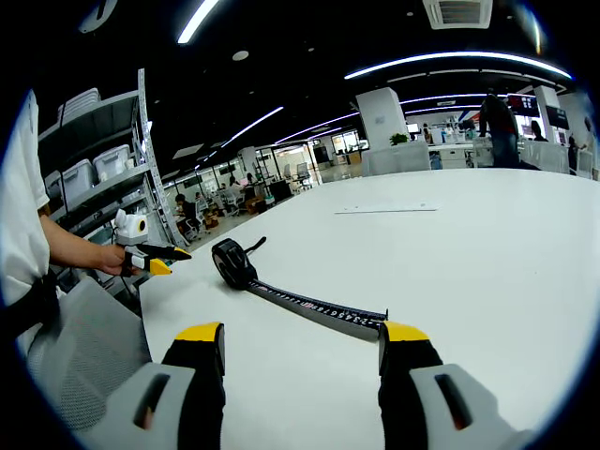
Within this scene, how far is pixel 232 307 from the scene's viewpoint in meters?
0.286

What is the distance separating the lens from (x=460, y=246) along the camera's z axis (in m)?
0.246

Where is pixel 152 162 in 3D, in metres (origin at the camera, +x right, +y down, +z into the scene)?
(-0.877, -0.400, 0.855)

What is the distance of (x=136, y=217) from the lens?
31.6 centimetres

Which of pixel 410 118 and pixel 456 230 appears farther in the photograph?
pixel 410 118

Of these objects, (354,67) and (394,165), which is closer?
(394,165)

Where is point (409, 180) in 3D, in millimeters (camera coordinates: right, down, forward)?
(445, -215, 732)

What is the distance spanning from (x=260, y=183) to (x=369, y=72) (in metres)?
3.851

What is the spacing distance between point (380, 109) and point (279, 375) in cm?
568.6

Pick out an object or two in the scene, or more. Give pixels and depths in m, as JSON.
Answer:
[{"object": "blade", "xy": [319, 307], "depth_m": 0.227}, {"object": "tape measure", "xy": [232, 263], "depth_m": 0.321}]

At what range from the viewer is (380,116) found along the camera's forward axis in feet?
14.210

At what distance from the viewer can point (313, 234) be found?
0.477m

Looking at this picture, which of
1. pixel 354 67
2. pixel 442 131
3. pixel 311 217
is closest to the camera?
pixel 311 217

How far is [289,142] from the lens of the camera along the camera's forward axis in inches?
198.56

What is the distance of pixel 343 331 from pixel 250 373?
0.110 meters

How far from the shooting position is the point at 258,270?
1.269 feet

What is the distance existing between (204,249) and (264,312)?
19.43 inches

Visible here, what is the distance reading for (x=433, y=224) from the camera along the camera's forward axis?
340 mm
